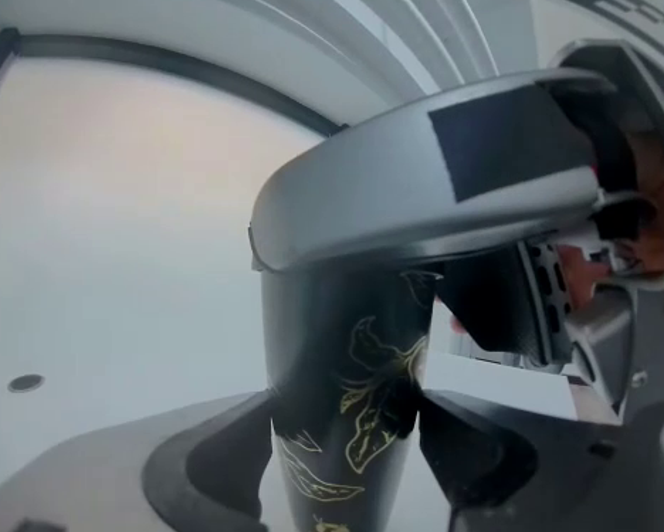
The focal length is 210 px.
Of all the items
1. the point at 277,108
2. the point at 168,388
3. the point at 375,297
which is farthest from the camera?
the point at 277,108

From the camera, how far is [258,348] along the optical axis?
83.8cm

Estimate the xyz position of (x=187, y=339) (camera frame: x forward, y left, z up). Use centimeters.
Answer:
(66.2, 51.8, -25.3)

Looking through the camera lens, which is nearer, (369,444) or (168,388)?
(369,444)

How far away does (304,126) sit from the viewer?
3.418ft

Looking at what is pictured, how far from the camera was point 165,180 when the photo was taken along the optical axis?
0.635 meters

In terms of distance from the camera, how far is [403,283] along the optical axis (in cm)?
7.4

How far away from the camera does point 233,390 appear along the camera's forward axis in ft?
2.434

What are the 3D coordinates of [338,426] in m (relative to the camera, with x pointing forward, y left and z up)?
(0.074, -0.002, -0.066)

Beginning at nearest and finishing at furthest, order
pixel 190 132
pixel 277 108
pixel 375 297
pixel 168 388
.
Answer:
pixel 375 297
pixel 168 388
pixel 190 132
pixel 277 108

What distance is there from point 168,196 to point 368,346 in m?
0.864

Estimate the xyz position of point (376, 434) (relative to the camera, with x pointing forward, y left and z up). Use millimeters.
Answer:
(75, -19, -73)

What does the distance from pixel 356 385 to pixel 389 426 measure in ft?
0.096

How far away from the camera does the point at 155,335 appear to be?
591 mm

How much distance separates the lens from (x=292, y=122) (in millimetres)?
999

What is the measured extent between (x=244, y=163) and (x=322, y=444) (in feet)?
3.241

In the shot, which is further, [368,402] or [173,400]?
[173,400]

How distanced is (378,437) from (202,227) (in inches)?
33.26

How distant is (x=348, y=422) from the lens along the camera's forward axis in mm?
74

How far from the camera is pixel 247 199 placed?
0.847 meters

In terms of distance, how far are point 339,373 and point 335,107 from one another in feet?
4.073

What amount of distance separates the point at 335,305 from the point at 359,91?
1151mm

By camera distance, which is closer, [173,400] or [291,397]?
[291,397]
